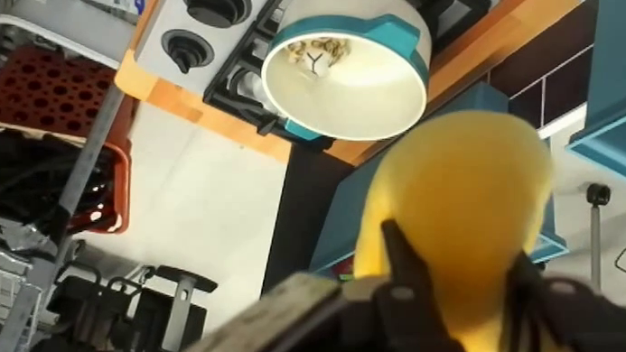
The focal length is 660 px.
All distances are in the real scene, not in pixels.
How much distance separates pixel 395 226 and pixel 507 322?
0.038m

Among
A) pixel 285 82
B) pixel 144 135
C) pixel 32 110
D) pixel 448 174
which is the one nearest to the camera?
pixel 448 174

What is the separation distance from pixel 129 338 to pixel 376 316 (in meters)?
2.614

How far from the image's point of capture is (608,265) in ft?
7.035

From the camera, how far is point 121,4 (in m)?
1.238

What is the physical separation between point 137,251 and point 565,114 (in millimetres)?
2309

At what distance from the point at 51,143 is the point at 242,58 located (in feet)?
2.067

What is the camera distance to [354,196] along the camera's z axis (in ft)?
2.160

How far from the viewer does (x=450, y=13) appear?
1.639 ft

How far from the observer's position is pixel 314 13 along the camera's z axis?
46.3cm

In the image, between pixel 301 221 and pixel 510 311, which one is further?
pixel 301 221

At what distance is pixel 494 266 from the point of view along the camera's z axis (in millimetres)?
138

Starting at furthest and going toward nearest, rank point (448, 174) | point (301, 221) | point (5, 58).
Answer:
1. point (5, 58)
2. point (301, 221)
3. point (448, 174)

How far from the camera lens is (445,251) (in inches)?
5.95

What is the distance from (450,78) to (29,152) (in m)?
0.779

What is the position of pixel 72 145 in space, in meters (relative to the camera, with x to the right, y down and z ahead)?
(-0.390, -0.049, 1.104)

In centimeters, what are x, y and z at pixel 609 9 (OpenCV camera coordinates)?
(18.2, -10.2, 40.0)

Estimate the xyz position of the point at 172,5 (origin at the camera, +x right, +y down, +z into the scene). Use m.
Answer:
(-0.117, -0.143, 0.568)

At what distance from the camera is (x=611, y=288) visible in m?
2.292

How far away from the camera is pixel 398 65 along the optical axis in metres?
0.499

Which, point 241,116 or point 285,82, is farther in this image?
point 241,116

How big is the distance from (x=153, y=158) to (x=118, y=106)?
94.2 cm

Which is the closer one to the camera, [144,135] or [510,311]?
[510,311]
